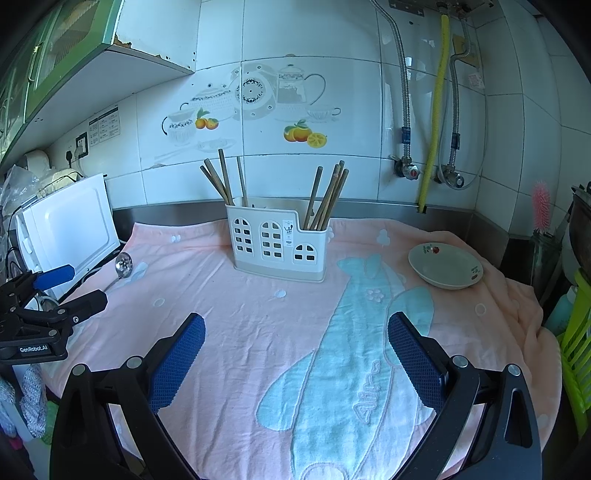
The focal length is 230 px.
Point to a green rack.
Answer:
(576, 351)

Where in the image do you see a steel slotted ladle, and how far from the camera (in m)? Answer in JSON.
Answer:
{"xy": [124, 265], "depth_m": 0.440}

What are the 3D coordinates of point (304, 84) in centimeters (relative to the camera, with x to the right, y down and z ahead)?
(2.3, -38.1, 41.7)

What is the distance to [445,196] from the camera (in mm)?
509

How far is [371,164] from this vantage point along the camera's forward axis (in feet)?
1.635

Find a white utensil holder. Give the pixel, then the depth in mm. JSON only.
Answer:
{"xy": [279, 242], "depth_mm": 412}

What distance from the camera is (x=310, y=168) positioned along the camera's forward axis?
1.693ft

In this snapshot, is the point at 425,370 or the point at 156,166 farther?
the point at 156,166

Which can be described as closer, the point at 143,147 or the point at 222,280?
the point at 222,280

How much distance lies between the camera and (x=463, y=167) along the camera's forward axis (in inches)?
18.21

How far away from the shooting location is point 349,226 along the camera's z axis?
53.7 cm

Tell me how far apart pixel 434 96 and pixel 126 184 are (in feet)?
2.869

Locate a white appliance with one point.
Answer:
(70, 225)

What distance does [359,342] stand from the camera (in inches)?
11.91

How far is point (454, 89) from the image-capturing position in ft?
1.120

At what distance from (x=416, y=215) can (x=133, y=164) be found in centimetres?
81.3

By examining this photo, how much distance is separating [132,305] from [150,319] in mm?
71

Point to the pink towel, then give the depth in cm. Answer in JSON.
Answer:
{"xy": [236, 318], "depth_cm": 35.1}

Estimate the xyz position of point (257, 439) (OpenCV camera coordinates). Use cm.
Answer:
(-4.0, 20.2, 18.0)

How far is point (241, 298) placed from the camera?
15.52 inches

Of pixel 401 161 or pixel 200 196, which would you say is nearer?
pixel 401 161

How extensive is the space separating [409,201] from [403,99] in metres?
0.263

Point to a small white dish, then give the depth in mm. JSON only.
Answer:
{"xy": [445, 271], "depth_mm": 430}
